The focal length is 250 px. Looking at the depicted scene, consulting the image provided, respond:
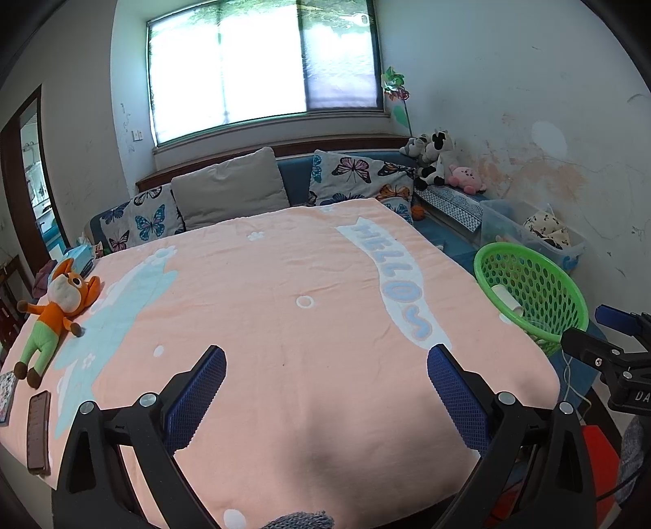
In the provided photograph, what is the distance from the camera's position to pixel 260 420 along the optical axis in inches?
8.21

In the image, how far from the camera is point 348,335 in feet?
0.979

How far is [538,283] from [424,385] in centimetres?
42.8

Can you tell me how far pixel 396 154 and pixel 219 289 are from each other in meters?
1.388

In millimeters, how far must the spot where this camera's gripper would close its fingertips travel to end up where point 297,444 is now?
132

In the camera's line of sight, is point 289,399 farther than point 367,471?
Yes

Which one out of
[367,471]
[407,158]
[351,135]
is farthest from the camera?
[351,135]

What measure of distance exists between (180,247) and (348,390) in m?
0.539

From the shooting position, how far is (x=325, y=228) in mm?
559

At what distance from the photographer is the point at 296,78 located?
5.238 feet

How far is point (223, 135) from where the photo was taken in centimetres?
165.5

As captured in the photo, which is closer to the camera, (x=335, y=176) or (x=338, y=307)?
(x=338, y=307)

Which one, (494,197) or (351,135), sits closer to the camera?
(494,197)

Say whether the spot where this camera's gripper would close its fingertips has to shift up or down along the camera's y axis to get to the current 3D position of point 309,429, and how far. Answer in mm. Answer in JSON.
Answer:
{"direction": "down", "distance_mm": 106}

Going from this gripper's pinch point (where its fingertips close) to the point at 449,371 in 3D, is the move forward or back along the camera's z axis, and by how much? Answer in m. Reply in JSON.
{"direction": "back", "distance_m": 0.044}

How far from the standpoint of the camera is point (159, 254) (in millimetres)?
535

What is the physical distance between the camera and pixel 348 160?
1.246 meters

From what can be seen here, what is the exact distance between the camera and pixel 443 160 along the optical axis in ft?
3.888

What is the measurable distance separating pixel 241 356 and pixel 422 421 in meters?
0.214

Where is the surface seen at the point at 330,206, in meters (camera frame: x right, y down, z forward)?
(0.014, -0.197, 0.683)

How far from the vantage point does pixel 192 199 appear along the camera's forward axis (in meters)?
1.143

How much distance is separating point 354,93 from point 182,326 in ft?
7.369

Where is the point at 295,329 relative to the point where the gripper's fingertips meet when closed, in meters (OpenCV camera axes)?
(-0.038, 0.033, 0.182)

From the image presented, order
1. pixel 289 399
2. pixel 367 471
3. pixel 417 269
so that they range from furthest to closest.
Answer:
pixel 417 269
pixel 289 399
pixel 367 471

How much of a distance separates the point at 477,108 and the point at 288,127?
1.412 metres

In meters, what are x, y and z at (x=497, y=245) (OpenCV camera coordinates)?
(0.354, -0.064, 0.425)

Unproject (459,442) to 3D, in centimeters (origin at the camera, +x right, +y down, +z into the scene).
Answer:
(12.4, 15.4, 17.0)
